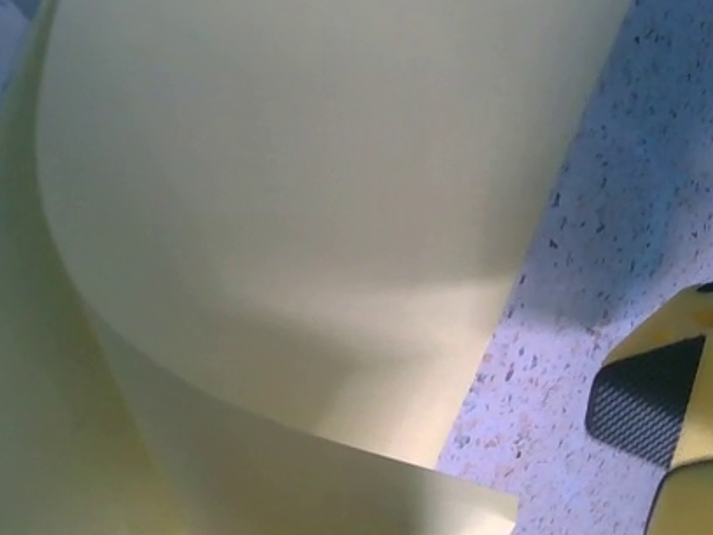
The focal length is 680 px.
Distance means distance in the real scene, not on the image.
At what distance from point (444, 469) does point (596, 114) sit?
8.3 centimetres

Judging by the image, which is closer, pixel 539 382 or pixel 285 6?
pixel 285 6

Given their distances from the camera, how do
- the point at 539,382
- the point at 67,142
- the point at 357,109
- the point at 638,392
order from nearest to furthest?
the point at 67,142 < the point at 357,109 < the point at 638,392 < the point at 539,382

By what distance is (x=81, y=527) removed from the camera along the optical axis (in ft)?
0.285

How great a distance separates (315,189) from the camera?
0.321 ft

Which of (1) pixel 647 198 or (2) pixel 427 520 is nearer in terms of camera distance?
(2) pixel 427 520

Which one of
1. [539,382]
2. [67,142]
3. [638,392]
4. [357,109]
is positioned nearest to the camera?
[67,142]

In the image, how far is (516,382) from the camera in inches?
6.04

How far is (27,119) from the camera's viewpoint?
2.80 inches

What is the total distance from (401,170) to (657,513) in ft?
0.208

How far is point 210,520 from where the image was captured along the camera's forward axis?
96 mm

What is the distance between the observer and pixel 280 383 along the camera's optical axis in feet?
0.339

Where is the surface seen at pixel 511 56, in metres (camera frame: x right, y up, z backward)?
(0.027, 0.037, -0.119)

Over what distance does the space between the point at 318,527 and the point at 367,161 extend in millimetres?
56

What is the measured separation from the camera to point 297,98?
0.092m

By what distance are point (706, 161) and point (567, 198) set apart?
3.13 inches

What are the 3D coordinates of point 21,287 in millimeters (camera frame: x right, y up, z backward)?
(-35, -2, -75)

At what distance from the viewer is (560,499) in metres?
0.191

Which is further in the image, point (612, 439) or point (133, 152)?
point (612, 439)

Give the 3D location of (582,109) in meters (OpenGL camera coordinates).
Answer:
(0.047, 0.033, -0.140)

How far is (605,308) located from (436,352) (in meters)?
0.070

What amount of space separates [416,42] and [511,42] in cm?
2.4

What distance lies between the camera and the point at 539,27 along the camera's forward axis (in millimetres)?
122
